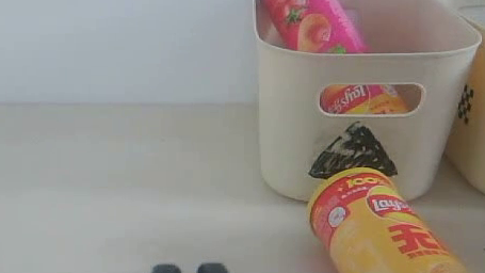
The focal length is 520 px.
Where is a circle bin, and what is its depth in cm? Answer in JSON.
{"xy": [440, 59], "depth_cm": 37.6}
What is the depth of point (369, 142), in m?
0.420
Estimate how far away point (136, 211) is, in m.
0.469
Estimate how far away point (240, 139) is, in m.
0.596
